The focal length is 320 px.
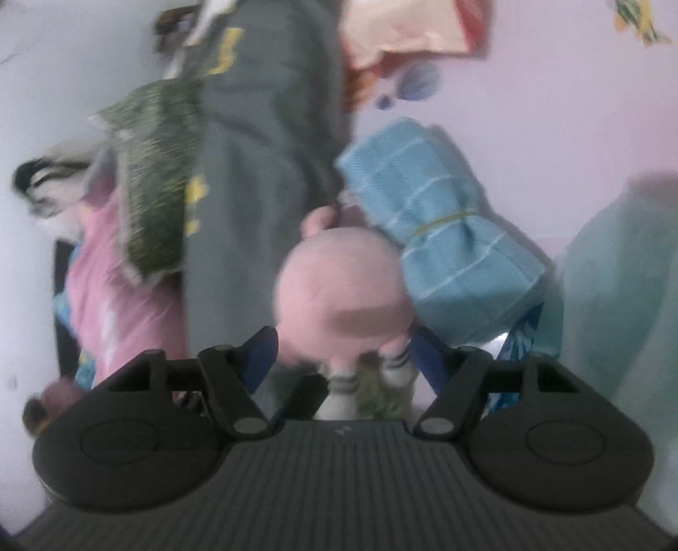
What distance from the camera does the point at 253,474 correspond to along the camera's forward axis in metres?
0.045

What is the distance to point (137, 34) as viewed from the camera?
165.6 centimetres

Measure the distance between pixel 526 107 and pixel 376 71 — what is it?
14.1 centimetres

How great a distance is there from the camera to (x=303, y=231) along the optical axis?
0.242 metres

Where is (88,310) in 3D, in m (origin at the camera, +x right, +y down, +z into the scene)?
(-0.480, 0.082, 0.446)

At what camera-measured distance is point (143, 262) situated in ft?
1.160

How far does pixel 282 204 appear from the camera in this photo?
0.793ft

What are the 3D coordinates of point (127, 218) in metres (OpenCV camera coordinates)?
(-0.319, -0.070, 0.382)

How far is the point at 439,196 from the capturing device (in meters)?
0.183

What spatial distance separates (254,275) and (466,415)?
21.1cm

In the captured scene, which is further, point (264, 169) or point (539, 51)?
point (264, 169)

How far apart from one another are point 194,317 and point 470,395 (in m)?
0.273

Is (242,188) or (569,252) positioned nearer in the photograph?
(569,252)

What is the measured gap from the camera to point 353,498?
0.134ft

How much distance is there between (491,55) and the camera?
17.9 cm

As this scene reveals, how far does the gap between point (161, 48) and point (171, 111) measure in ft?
7.884

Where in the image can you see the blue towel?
[445, 237]

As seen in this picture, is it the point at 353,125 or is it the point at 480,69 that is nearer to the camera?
the point at 480,69
